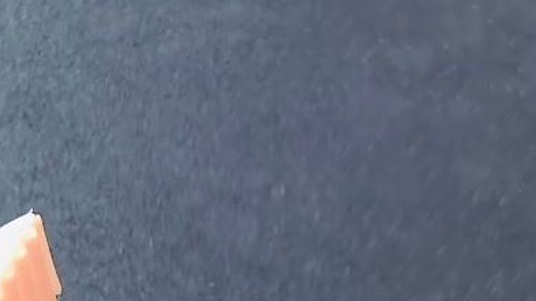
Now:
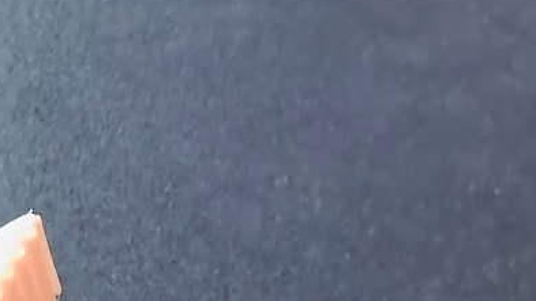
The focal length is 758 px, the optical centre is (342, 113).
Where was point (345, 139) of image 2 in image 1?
[345, 147]
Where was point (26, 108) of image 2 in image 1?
[14, 112]
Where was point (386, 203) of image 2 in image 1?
[387, 214]
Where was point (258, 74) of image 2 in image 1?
[254, 77]
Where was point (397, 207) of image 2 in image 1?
[398, 218]
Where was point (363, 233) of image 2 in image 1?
[363, 246]
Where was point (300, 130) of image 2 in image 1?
[298, 137]
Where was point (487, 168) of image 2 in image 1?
[491, 177]
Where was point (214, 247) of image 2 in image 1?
[209, 260]
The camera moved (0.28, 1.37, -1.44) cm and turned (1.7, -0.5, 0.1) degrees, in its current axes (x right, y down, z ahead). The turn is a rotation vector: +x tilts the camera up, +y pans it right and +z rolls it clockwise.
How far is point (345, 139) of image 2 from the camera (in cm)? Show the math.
Match in image 1: (345, 147)
Lens distortion: small
With the camera's turn undone = (345, 147) rotated by (-1.7, 0.5, -0.1) degrees = (352, 170)
Disparity in y = 170 - 139 = 31 px
Pixels from centre = 170 - 113 = 57 px
Depth = (focal length * move down - pixels from centre * move ahead) / disparity = (758 * 1.37 - 57 * (-1.44)) / 31 = (1038.46 - (-82.08)) / 31 = 1120.54 / 31 = 36.1 cm
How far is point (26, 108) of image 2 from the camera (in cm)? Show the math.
Match in image 1: (14, 112)
Lens distortion: too large to triangulate
Depth ≈ 37.6 cm
